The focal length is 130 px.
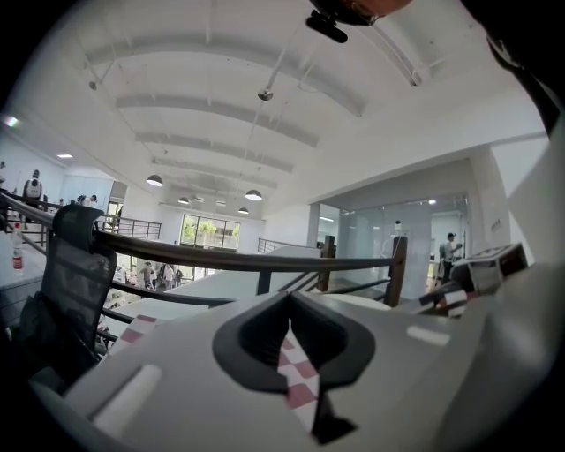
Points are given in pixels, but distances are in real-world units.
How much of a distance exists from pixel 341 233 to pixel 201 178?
5.68m

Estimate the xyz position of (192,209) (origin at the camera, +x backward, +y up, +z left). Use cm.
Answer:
(-490.4, 69.6, 385.3)

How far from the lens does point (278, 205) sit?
5.10 m

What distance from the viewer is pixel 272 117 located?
2.46m

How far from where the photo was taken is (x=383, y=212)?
3.33 m

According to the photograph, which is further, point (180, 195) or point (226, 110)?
point (180, 195)

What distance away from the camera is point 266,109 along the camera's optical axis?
2.25 metres

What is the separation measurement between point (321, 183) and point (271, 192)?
3.06 metres

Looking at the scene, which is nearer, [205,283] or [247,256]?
[247,256]

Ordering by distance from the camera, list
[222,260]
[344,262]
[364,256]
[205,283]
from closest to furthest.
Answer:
[222,260], [344,262], [205,283], [364,256]

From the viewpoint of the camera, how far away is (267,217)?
5484 millimetres

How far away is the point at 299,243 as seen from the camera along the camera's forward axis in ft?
12.45

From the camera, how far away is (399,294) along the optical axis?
4.095 feet

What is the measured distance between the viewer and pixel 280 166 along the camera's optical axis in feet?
13.24

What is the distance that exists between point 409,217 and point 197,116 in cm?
569.5

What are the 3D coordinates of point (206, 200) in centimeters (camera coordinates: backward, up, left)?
(-520.0, 109.8, 340.1)

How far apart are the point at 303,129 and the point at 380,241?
11.877 ft

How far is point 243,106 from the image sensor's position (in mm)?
2181

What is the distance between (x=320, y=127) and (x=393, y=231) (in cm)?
323.1

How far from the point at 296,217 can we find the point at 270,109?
2931mm

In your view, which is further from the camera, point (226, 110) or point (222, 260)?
point (226, 110)

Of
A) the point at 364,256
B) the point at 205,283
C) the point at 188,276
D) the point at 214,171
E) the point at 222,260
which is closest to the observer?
the point at 222,260

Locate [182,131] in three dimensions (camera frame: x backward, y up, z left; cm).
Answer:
(-262.3, 256.2, 278.6)
